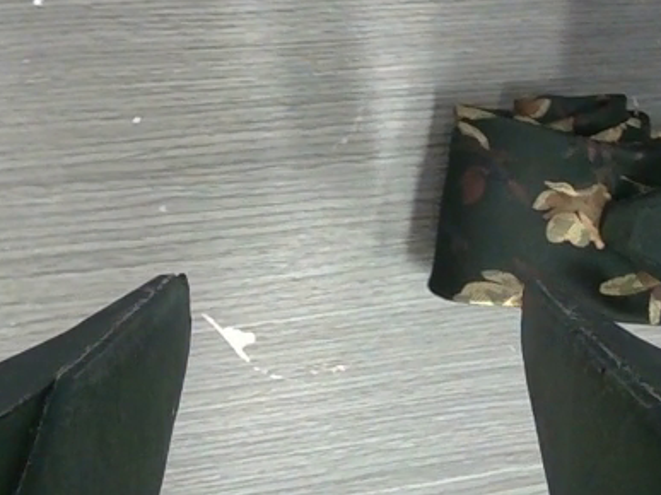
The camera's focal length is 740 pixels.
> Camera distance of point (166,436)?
approx. 13.4 cm
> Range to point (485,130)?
approx. 22.4 cm
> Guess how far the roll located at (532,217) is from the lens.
approx. 22.1 cm
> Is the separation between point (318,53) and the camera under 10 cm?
no
